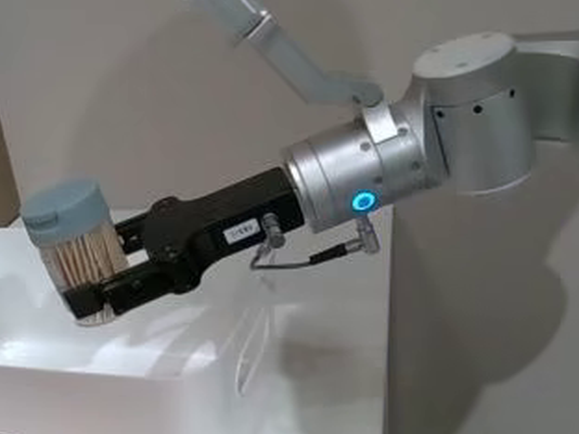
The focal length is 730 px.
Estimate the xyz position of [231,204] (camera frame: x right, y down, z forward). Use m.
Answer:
(-0.036, -0.007, 0.440)

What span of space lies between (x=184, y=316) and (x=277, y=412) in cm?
12.1

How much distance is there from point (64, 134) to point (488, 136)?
24.17 inches

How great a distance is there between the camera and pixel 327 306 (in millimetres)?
702

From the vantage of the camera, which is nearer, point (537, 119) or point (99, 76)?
point (537, 119)

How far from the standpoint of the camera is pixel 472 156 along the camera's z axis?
0.426 metres

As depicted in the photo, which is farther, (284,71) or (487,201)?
(487,201)

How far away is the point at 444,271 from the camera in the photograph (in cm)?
91.8

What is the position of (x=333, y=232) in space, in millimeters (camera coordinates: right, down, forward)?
(47, 18, 829)

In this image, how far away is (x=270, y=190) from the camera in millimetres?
438

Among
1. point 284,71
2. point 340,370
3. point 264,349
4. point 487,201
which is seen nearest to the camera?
point 284,71

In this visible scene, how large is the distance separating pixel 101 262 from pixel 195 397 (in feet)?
0.320

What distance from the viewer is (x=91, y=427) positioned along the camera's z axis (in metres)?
0.433

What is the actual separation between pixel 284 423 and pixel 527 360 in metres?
0.513

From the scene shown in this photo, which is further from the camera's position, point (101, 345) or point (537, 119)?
point (101, 345)

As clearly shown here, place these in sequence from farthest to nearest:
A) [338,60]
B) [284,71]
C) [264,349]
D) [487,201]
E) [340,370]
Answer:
[487,201], [338,60], [340,370], [264,349], [284,71]

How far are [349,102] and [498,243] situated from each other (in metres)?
0.518

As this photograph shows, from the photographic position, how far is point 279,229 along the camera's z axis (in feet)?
1.413

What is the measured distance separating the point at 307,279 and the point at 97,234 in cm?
36.8

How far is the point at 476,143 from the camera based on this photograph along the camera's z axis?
16.62 inches

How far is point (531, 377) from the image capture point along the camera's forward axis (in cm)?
97.0

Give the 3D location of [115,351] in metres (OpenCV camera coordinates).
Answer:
(-0.155, 0.120, 0.636)

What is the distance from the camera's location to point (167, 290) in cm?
41.6
